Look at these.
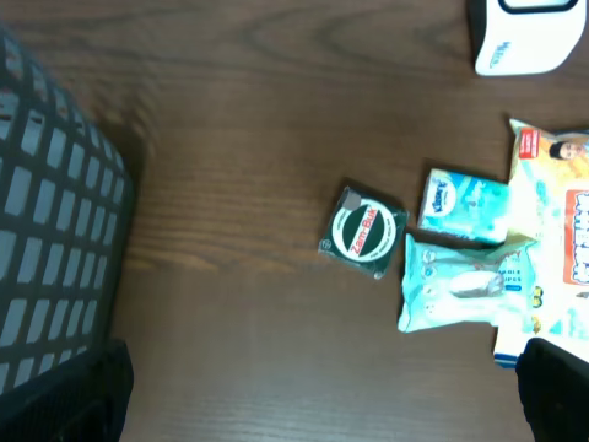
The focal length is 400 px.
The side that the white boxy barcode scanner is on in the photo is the right.
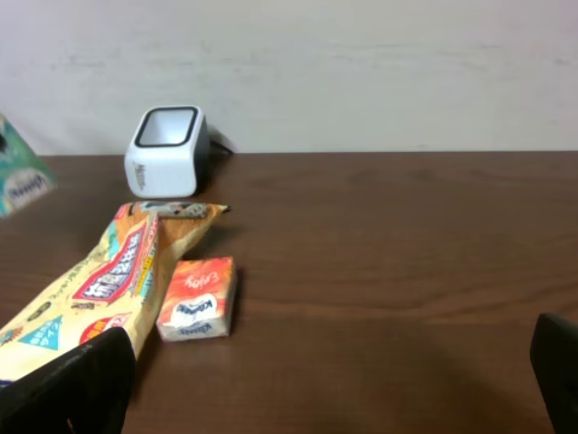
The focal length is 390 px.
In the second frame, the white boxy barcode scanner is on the left.
